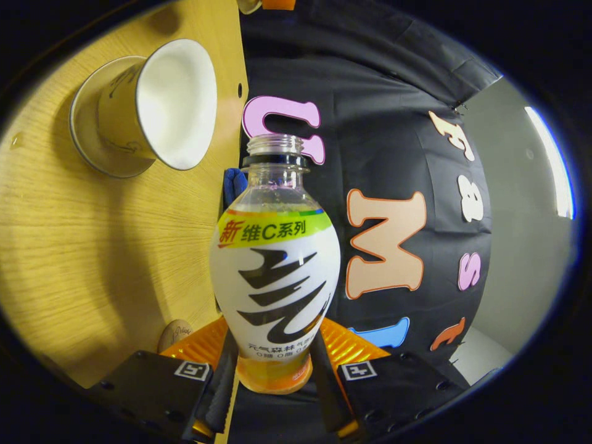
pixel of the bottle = <277, 265>
